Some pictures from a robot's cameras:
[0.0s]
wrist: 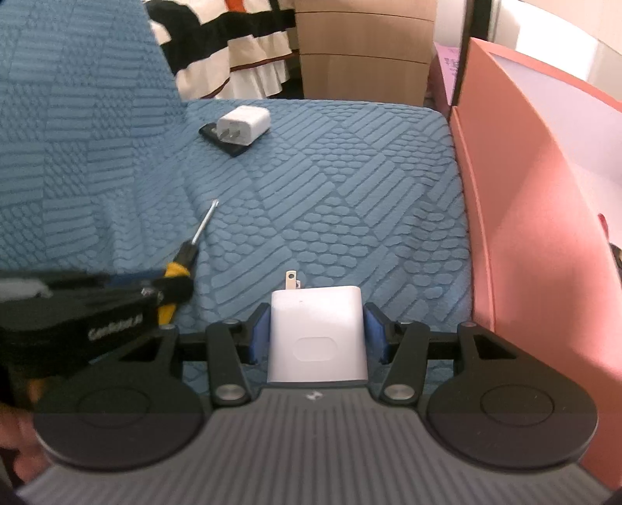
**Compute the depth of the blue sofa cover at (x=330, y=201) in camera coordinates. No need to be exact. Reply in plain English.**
0.24 metres or so.

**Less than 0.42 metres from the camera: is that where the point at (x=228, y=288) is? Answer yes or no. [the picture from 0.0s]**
Yes

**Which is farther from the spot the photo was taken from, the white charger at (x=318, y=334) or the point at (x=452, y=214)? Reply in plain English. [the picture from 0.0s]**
The point at (x=452, y=214) is more distant.

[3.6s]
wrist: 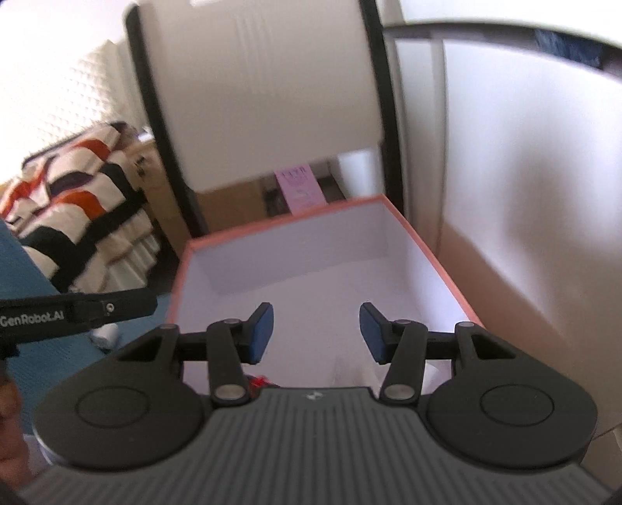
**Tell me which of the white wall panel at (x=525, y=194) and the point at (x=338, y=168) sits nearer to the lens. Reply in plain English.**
The white wall panel at (x=525, y=194) is nearer the lens.

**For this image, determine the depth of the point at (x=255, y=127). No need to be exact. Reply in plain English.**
That's 0.37 metres.

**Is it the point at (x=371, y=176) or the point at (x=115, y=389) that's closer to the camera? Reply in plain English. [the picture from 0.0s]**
Looks like the point at (x=115, y=389).

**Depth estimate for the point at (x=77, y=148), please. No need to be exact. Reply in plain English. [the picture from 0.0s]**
Depth: 0.23 metres.

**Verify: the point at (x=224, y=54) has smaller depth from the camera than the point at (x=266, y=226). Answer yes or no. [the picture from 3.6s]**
Yes

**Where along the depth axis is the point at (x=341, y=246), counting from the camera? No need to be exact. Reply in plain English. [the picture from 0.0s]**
I'd estimate 0.22 metres.

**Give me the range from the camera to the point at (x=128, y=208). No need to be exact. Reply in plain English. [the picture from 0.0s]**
0.27 metres from the camera.

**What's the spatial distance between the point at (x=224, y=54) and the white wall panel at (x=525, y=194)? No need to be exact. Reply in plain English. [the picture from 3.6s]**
Roughly 0.38 metres in a straight line.

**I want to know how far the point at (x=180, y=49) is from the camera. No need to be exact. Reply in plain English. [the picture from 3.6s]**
It's 0.29 metres away.

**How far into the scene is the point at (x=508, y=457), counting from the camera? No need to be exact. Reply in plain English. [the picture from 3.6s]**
0.03 metres.

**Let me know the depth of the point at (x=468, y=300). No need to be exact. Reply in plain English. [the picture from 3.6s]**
About 0.36 metres from the camera.

